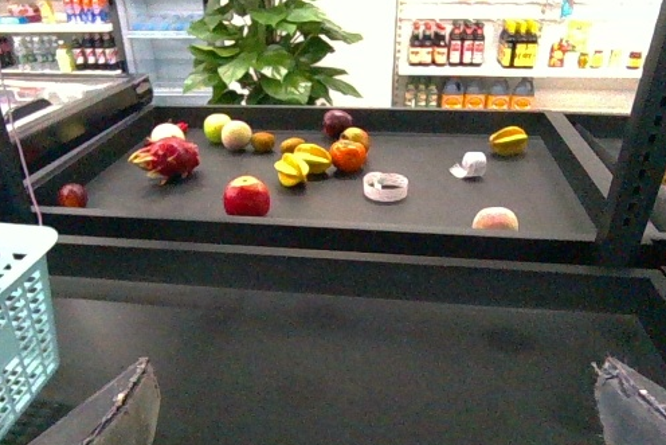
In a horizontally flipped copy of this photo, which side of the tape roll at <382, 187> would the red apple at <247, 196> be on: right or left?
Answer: right
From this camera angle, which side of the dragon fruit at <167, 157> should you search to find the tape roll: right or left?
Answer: right
